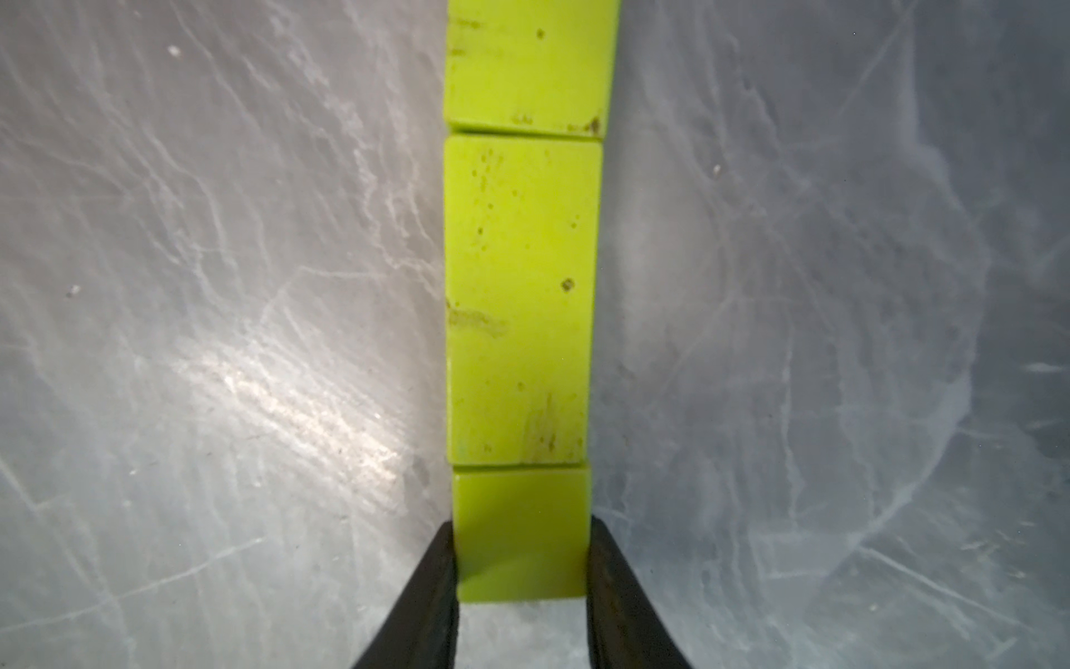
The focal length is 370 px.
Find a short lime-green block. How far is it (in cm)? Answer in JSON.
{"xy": [520, 508], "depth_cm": 8.1}
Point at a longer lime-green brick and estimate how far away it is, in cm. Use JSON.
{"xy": [520, 296], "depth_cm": 7.2}
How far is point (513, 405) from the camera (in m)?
0.077
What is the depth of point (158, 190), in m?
0.080
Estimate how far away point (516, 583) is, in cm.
8.4
